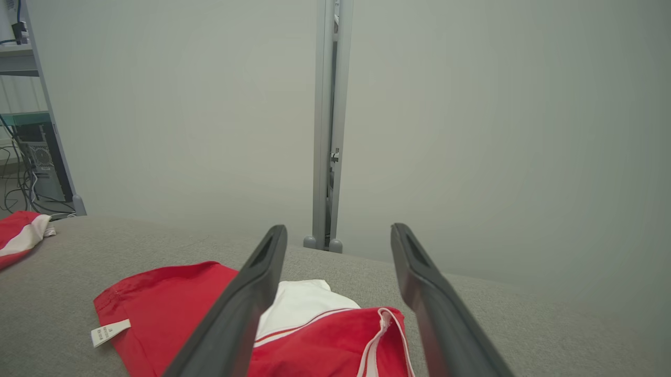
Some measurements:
3D dist the garment at (168, 298) to the spot at (89, 154) (inches)	36.5
the spot at (141, 287) → the spot at (572, 224) length (inches)	31.2
the spot at (550, 217) distance from viewpoint (inches)	22.2
distant one of the spot at (325, 99), the spot at (141, 287)	spot at (325, 99)
the garment at (168, 298) camera depth (inches)	10.9
range the spot at (289, 351) to the spot at (166, 75) (inches)	31.6
depth reading for the spot at (166, 75) (inches)	27.0
the spot at (89, 154) compared to the spot at (289, 351), nearer	spot at (289, 351)
